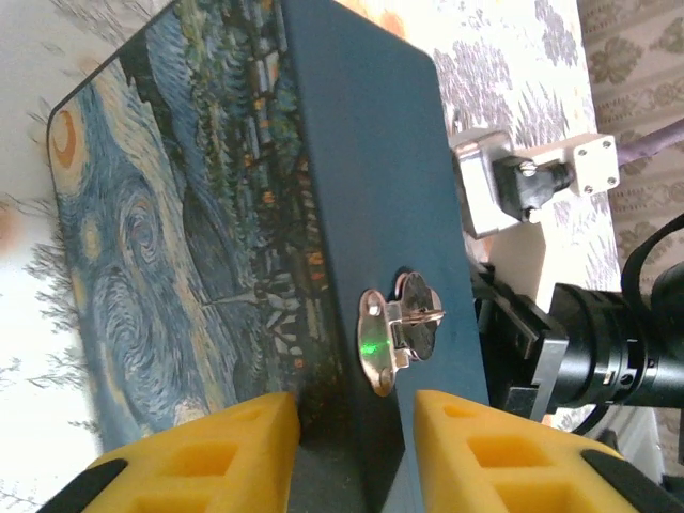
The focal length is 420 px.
1. Along the viewing direction, how far away is pixel (x=325, y=438)? A rough figure will do.
8 cm
2. How far from the camera would you say the dark blue painted box at (x=203, y=246) is? A rough figure will do.
11 cm
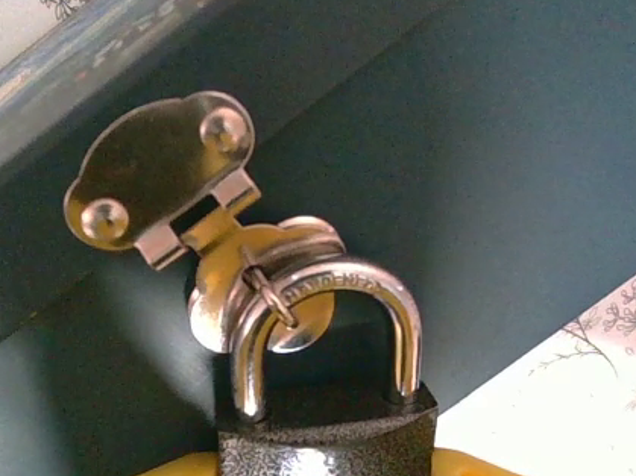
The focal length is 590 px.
3. Along the viewing direction, how far away is pixel (x=544, y=206)? A rough figure will do.
9 cm
4. How far from the camera would you say the dark blue box at (x=547, y=126) is? A rough figure will do.
9 cm
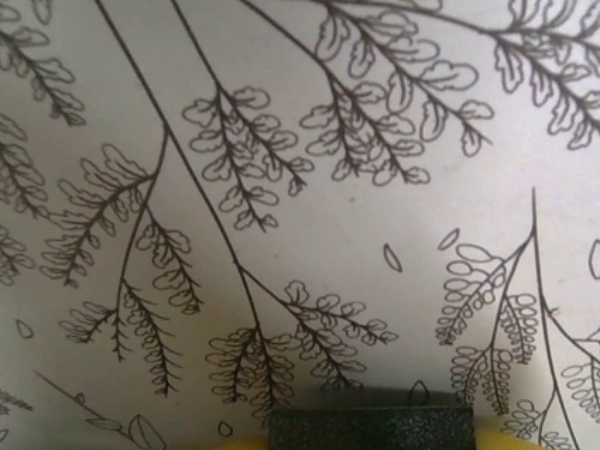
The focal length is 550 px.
5. Along the viewing direction, how far away is pixel (x=544, y=199)? A rough figure will do.
6 cm
6. How far from the camera would you say pixel (x=287, y=248) is? A rough figure will do.
7 cm
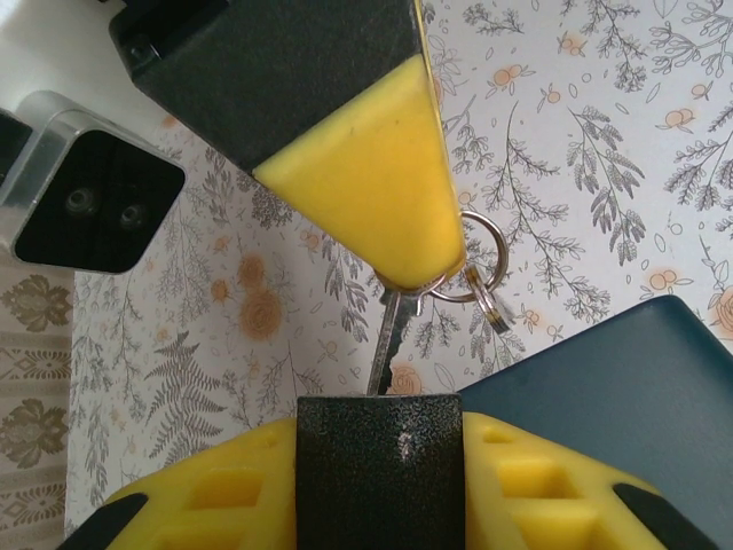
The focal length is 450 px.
7. Along the viewing direction, how far away is pixel (x=38, y=362)? A rough figure will do.
48 cm
8. How far from the camera would you say the black padlock at (x=378, y=453) is? A rough figure will do.
8 cm
